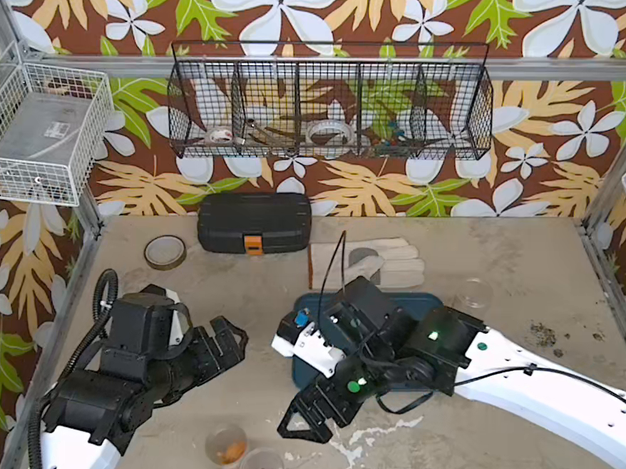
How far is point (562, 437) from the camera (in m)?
0.49
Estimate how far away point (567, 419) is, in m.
0.47
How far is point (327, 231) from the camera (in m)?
1.23
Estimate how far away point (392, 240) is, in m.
1.18
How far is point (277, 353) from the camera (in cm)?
66.8
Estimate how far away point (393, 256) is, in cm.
115.7
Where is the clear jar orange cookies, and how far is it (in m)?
(227, 448), 0.825 m
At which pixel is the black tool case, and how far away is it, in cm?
(259, 223), 115.1 cm
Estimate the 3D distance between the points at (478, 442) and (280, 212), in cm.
62.6
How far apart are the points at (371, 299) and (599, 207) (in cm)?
90.3
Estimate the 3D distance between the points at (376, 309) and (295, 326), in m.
0.13
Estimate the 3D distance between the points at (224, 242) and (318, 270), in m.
0.22
